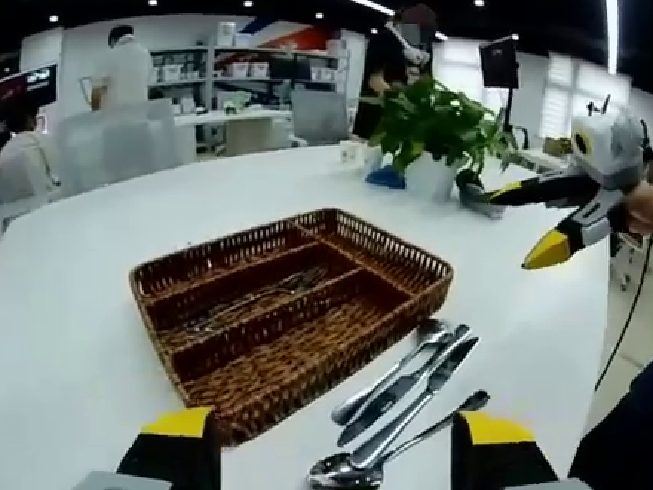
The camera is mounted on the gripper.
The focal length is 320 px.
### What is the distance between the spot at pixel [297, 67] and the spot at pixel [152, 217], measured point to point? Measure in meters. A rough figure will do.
3.80

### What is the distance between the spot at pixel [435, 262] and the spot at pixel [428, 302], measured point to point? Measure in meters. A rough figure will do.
0.08

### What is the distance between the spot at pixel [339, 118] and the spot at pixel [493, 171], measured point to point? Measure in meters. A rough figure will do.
1.29

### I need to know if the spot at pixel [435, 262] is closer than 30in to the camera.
Yes

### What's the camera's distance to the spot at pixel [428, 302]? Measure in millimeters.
350

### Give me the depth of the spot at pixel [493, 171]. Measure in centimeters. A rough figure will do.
124

